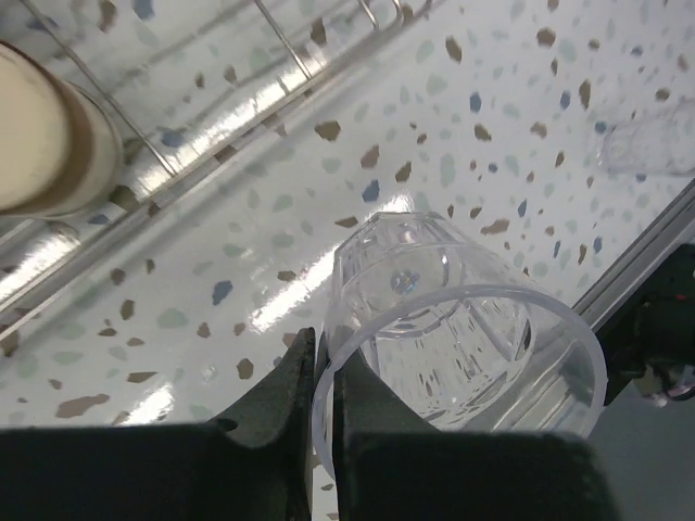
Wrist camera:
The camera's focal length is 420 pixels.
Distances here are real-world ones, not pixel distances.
I'm wondering how far pixel column 274, row 399 is from pixel column 224, row 294.
9.0 in

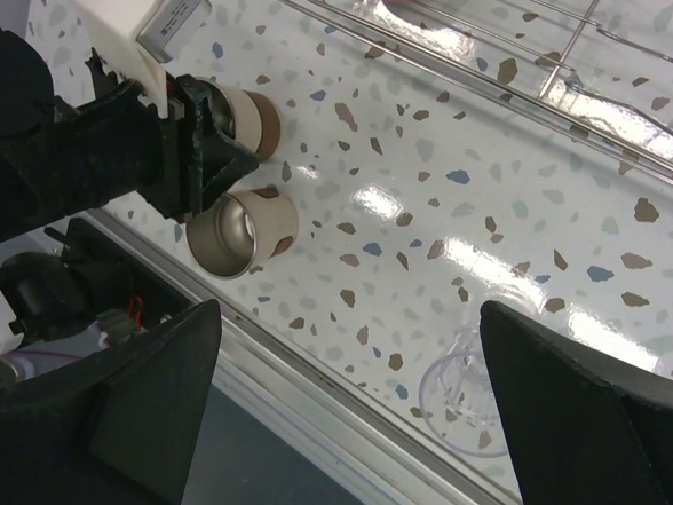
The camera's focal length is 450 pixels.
I'm wondering how far pixel column 499, row 76 is from pixel column 68, row 189.
12.2 in

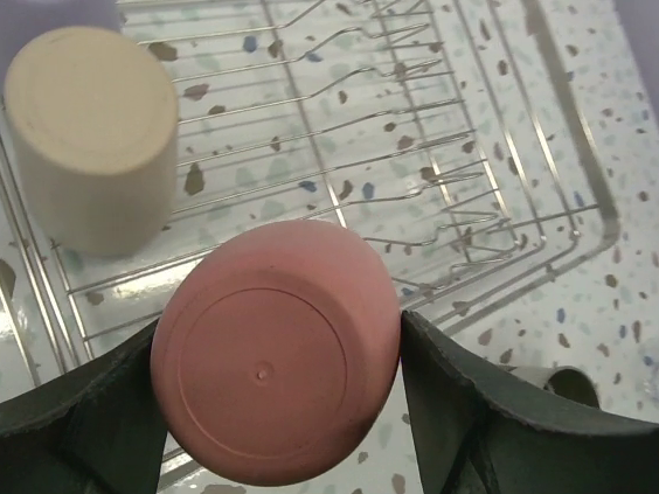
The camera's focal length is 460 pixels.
I'm wondering how far pixel column 194, row 472 is from pixel column 566, row 181.
18.7 in

